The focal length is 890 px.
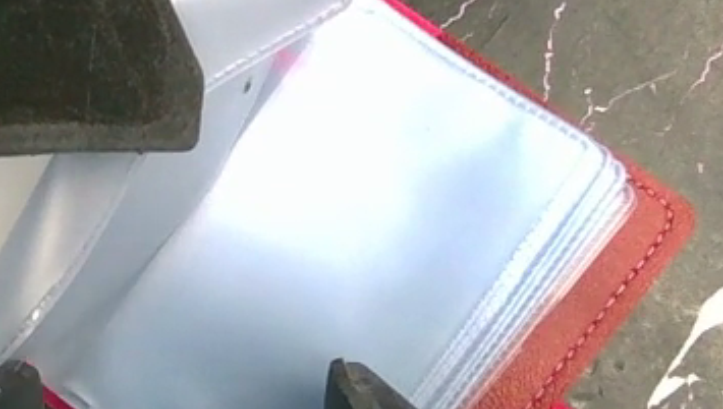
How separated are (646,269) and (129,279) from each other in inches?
3.70

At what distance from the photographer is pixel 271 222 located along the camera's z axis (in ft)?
0.524

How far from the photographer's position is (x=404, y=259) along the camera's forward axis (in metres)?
0.160

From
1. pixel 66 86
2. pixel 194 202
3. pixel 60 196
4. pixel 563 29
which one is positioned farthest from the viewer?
pixel 563 29

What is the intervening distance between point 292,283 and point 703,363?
7.6cm

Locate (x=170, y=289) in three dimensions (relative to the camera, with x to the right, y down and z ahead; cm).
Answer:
(-3.5, 1.6, 15.8)

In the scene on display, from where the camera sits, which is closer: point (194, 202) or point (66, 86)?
point (66, 86)

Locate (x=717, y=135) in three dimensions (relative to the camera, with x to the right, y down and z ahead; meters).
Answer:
(0.064, -0.012, 0.174)

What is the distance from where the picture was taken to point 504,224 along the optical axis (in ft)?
0.525

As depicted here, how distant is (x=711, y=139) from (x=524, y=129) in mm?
37

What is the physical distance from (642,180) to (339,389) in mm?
73

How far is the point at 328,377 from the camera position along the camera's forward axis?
14.4 centimetres

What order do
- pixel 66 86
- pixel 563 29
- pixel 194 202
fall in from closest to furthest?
pixel 66 86 → pixel 194 202 → pixel 563 29

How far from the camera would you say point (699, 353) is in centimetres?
16.9

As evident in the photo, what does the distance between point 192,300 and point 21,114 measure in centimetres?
6.6

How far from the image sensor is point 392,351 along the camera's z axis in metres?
0.158

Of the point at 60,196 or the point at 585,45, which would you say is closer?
the point at 60,196

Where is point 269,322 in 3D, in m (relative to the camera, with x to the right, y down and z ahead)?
(-0.017, 0.021, 0.158)

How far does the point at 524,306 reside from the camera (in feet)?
0.520

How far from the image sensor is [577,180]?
0.527ft

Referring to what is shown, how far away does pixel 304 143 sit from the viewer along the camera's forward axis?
16.2cm

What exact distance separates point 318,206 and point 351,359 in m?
0.028

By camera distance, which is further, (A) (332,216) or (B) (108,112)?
(A) (332,216)
